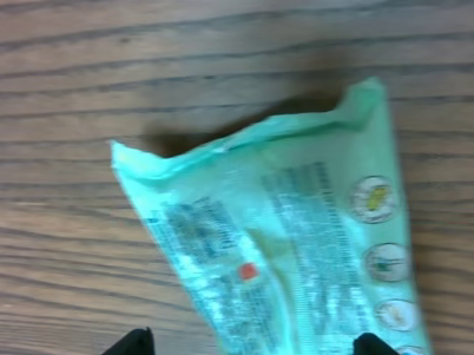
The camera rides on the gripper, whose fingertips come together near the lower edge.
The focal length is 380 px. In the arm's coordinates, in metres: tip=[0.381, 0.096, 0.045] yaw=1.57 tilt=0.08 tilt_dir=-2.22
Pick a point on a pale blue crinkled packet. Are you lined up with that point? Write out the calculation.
Pale blue crinkled packet: at (272, 210)
Spot straight below the gripper: (263, 285)
Offset right in the image ≈ 0.002 m
Offset up in the image ≈ 0.026 m
Image right, in the arm's axes = (cos(yaw), sin(yaw)) = (cos(1.57), sin(1.57)) = (0.001, 1.000)
Image up, in the arm's axes = (-sin(yaw), cos(yaw)) = (-1.000, 0.001)
Move = offset right · image right + offset up · image up = 0.002 · (0.001, 1.000) + 0.026 · (-1.000, 0.001) = (-0.026, 0.002) m
New position = tip + move = (0.381, 0.096) + (-0.026, 0.002) = (0.355, 0.098) m
Distance to move = √((-0.026)² + 0.002²) = 0.026 m
Lined up (within 0.02 m)? 0.026 ≥ 0.02, so no
